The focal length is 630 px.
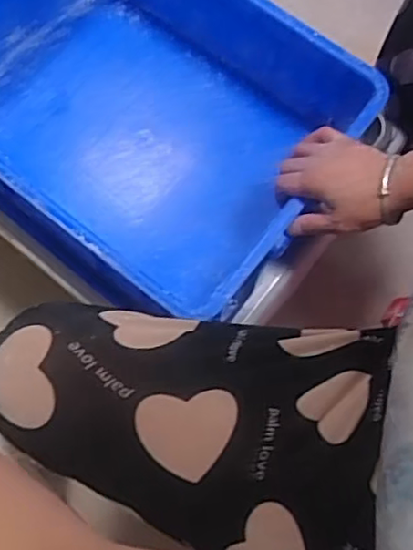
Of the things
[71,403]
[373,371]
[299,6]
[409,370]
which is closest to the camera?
[409,370]

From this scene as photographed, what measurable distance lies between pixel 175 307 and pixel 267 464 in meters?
0.185

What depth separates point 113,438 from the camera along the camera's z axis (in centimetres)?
42.2

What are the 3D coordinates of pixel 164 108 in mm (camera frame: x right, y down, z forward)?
(-51, -205, 762)

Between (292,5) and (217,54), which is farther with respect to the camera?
(292,5)

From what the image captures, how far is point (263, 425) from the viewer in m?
0.437

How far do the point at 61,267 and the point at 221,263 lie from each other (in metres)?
0.176

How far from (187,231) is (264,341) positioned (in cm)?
26.0

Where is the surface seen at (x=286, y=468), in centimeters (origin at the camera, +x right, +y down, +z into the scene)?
(5.3, 12.6, 42.9)

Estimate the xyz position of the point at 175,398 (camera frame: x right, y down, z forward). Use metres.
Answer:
(-0.021, 0.081, 0.431)

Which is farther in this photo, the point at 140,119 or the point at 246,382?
the point at 140,119

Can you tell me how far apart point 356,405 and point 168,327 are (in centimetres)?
14.6

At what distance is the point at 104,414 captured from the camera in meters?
0.420

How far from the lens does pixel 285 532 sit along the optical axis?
413 millimetres

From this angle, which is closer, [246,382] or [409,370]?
[409,370]

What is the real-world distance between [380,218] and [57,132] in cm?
40.9

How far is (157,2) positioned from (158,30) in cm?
3.5

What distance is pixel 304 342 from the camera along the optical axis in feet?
1.630

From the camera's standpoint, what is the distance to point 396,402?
0.220m

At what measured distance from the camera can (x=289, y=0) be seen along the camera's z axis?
1.098m

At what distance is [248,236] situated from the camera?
0.721 meters

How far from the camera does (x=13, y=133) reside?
2.480ft

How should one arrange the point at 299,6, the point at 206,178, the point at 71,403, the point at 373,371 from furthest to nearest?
the point at 299,6, the point at 206,178, the point at 373,371, the point at 71,403
